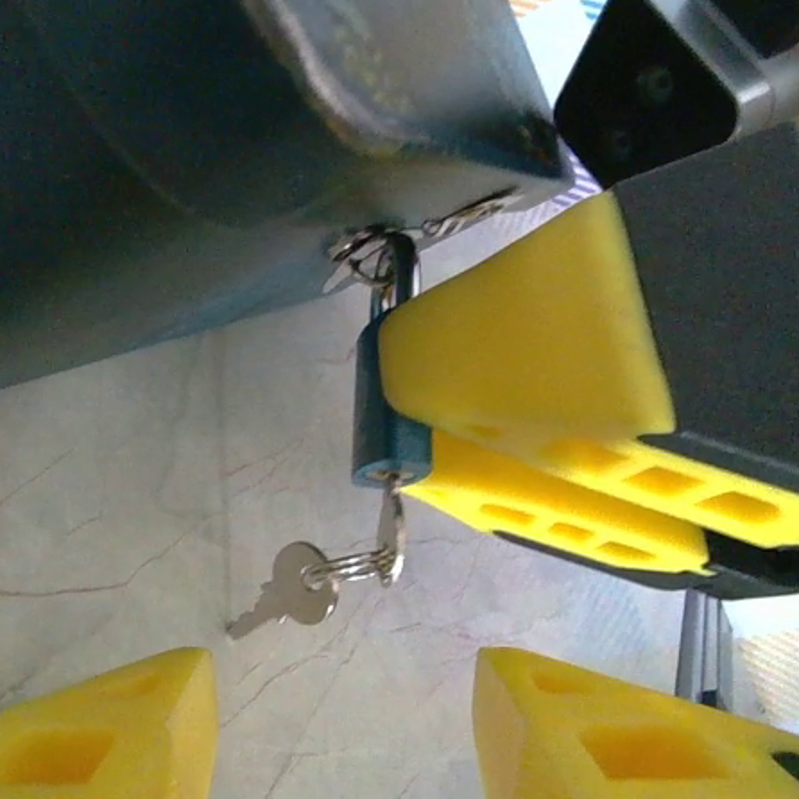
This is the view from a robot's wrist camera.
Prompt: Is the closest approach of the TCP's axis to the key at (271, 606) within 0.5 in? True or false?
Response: False

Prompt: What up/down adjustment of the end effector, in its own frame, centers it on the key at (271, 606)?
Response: 0.9 in down

